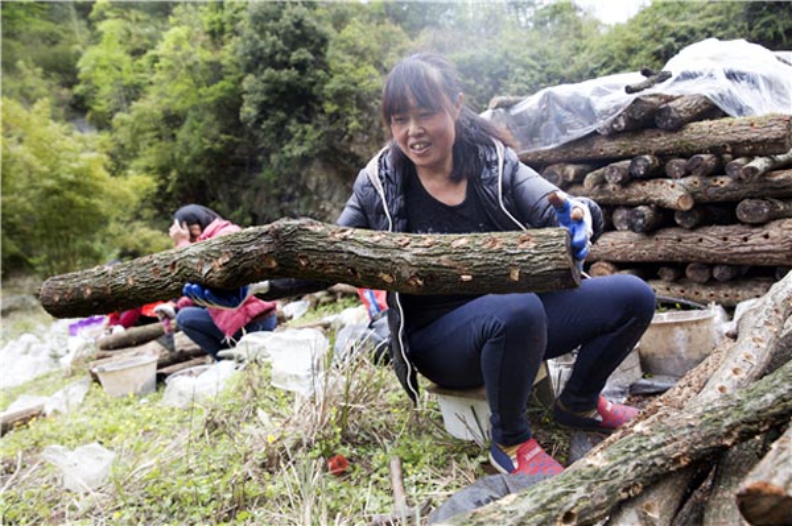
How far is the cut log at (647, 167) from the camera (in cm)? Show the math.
Edge pixels: (629, 167), (662, 167)
Real span ≈ 21.1 cm
Span in the image = 662 - 629 = 33 px
Focal length ≈ 520 px
Distance = focal length × real span / span in the image = 520 × 21.1 / 33 = 332.5 cm
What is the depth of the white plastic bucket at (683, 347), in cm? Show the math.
Edge pixels: (638, 343), (717, 343)
Real span ≈ 34.3 cm
Span in the image = 717 - 638 = 79 px
Distance = focal length × real span / span in the image = 520 × 34.3 / 79 = 225.8 cm
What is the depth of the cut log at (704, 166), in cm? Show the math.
Edge pixels: (686, 165), (722, 165)
Real span ≈ 21.8 cm
Span in the image = 722 - 686 = 36 px
Distance = focal length × real span / span in the image = 520 × 21.8 / 36 = 314.9 cm
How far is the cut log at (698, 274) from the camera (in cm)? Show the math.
Edge pixels: (684, 273), (712, 273)
Real span ≈ 17.6 cm
Span in the image = 712 - 684 = 28 px
Distance = focal length × real span / span in the image = 520 × 17.6 / 28 = 326.9 cm
